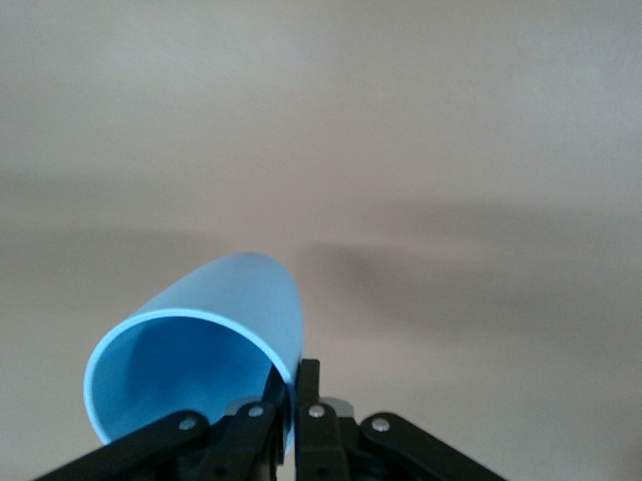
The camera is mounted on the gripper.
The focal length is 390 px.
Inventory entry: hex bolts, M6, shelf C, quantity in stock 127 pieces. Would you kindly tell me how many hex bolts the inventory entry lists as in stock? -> The entry lists 127 pieces in stock.
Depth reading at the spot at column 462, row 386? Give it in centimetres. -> It's roughly 40.1 cm from the lens.
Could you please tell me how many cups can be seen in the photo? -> One cup
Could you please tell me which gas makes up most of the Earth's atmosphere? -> Nitrogen makes up most of the Earth's atmosphere.
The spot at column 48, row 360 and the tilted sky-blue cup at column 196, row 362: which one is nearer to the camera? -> The closer one is the tilted sky-blue cup at column 196, row 362.
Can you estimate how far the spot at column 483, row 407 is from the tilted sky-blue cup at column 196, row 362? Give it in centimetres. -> The distance is about 32.8 cm.
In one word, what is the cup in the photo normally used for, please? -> Drinking
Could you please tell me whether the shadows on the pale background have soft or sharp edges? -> The shadows on the pale background have soft edges.
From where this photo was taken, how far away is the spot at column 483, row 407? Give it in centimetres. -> I'd estimate 40.8 cm.
